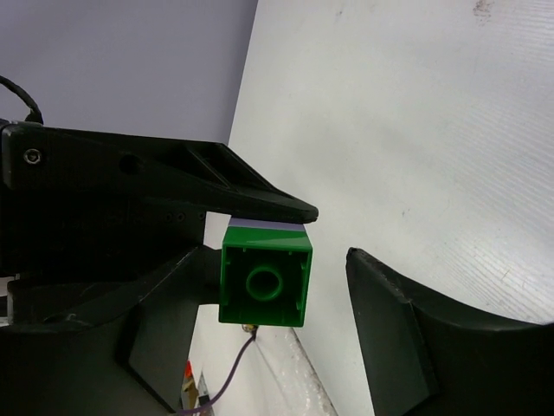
* **distance camera to the surface at (483, 48):** 25.9 centimeters
* **viewer distance to the surface at (163, 183):** 14.1 centimeters
* **deeper of the surface at (241, 67) and the surface at (209, 399):** The surface at (209, 399)
* **sensor-to-surface at (542, 278) distance:** 22.3 centimeters
